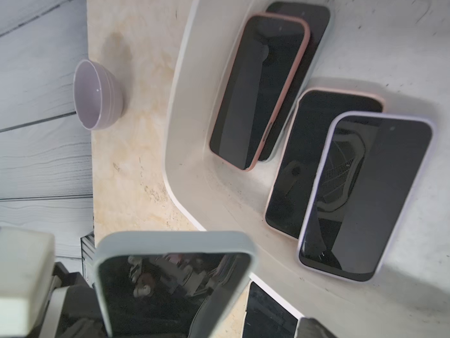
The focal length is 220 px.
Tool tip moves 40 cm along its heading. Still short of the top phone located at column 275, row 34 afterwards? No.
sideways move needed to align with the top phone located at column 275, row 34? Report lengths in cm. 7.8 to the right
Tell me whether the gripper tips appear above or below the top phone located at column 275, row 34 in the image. Below.
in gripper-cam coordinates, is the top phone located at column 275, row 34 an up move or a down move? up
